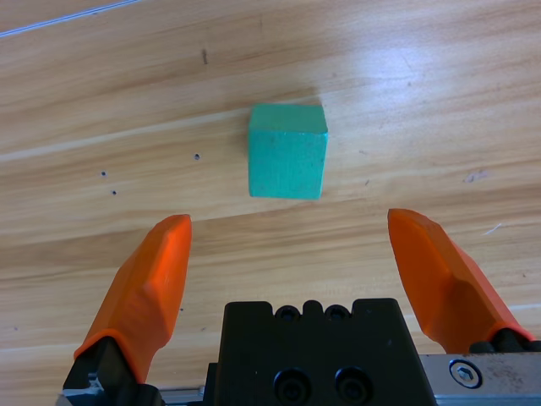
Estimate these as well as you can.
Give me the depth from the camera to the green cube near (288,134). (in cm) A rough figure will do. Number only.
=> 16
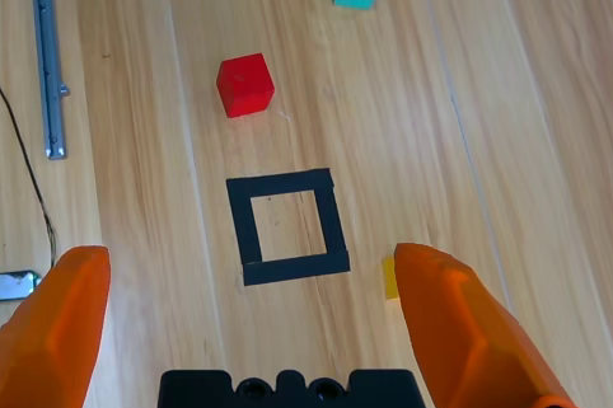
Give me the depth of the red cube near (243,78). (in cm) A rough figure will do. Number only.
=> 45
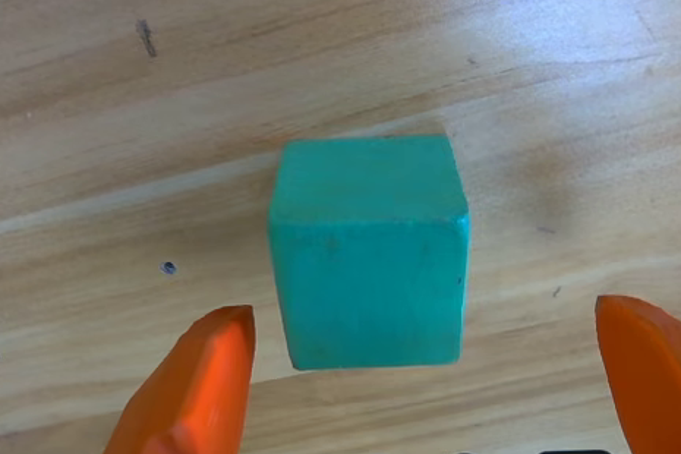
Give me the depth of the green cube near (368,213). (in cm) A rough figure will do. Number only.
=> 11
